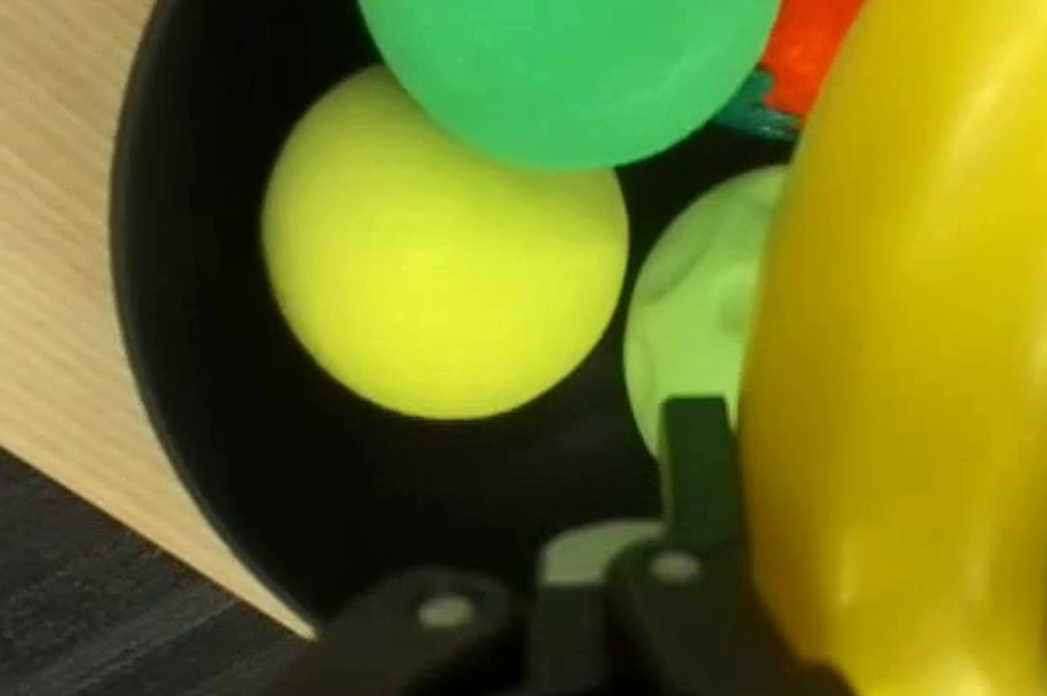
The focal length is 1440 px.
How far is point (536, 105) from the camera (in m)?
0.188
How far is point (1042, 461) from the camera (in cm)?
14.2
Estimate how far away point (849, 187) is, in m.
0.140
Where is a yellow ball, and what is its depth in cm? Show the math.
Location: (443, 256)
Endpoints: (269, 185), (600, 336)
Span in pixels = sqrt((600 - 269)**2 + (336 - 185)**2) = 364 px
Real span ~ 5.7 cm
Depth = focal length * real span / span in pixels = 1440 * 5.7 / 364 = 22.5 cm
